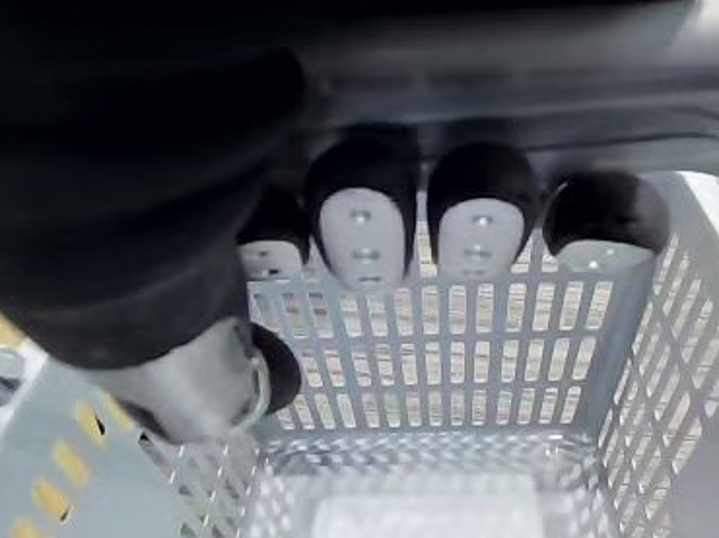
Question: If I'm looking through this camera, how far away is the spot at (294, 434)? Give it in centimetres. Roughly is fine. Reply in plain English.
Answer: In this image, the depth of the spot at (294, 434) is roughly 38 centimetres.

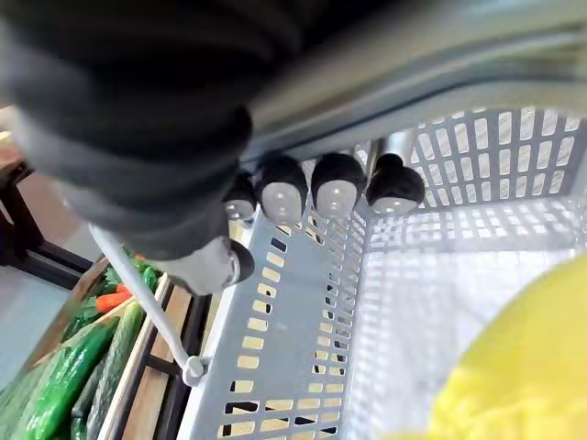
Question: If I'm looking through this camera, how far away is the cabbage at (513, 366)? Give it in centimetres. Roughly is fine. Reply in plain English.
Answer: In this image, the depth of the cabbage at (513, 366) is roughly 15 centimetres.

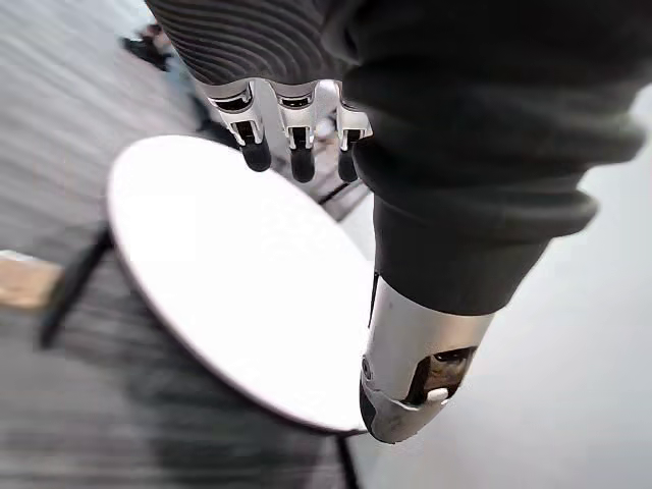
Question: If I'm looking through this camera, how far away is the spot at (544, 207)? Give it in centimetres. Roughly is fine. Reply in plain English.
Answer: In this image, the depth of the spot at (544, 207) is roughly 6 centimetres.

